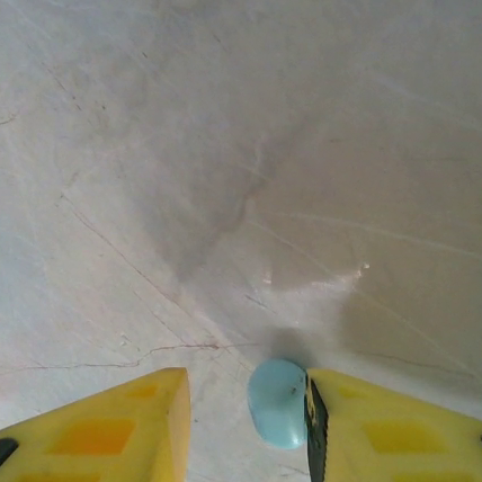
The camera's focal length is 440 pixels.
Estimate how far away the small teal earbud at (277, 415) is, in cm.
10.4
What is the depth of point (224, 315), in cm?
11.2
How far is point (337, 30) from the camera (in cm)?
6.9
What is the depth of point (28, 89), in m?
0.108
